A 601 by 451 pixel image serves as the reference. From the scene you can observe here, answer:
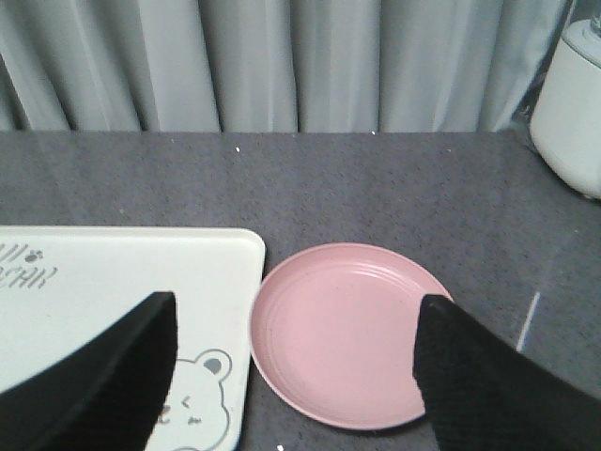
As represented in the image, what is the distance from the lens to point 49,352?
1.451 ft

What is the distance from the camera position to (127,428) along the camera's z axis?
0.294ft

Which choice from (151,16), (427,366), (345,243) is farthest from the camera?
(151,16)

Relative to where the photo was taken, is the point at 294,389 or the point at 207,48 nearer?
the point at 294,389

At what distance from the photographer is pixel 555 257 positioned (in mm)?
527

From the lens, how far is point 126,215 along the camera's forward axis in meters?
0.601

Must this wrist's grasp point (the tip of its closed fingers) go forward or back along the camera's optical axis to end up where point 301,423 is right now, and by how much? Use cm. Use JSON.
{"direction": "forward", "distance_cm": 26.6}

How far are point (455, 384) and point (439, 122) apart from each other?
2.260ft

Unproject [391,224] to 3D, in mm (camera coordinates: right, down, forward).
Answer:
(114, 15, 576)

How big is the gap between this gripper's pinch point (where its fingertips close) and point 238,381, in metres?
0.319

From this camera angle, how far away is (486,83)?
0.699 m

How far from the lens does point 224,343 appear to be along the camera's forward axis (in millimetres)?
443

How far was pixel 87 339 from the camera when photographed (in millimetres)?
454

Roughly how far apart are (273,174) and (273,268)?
188mm

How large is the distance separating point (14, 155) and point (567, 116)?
0.781m

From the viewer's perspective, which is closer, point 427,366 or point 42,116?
point 427,366

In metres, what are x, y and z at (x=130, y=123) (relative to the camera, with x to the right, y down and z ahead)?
(-0.273, -0.143, 0.758)

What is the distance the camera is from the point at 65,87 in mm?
745

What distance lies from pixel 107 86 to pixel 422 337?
71.0 centimetres

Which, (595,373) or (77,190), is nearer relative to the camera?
(595,373)

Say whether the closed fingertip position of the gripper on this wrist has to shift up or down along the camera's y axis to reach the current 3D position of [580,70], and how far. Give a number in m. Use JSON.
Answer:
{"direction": "up", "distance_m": 0.195}

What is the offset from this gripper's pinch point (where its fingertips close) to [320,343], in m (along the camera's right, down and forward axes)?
(0.020, 0.094, 0.320)

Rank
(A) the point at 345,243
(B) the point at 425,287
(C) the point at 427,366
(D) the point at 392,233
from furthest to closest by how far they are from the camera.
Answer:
(D) the point at 392,233, (A) the point at 345,243, (B) the point at 425,287, (C) the point at 427,366

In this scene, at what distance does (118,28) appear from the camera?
67.4 cm

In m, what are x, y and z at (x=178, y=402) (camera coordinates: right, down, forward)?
(-0.102, 0.163, 0.401)

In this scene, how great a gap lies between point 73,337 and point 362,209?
35.5cm

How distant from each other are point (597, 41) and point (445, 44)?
189mm
